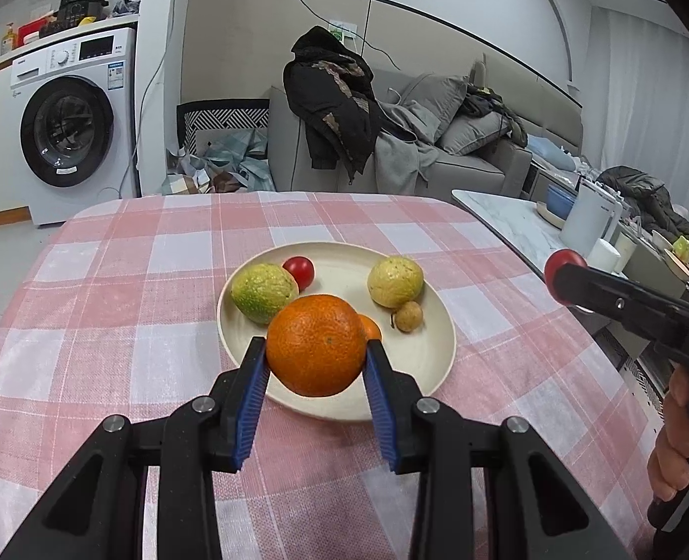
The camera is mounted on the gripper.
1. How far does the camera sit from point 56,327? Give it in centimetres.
20.3 cm
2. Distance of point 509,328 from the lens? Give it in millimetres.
349 mm
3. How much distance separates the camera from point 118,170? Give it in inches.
40.3 in
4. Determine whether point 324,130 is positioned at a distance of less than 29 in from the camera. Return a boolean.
false
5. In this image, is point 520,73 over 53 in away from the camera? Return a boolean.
true
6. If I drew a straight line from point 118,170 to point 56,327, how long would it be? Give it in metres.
1.207 m
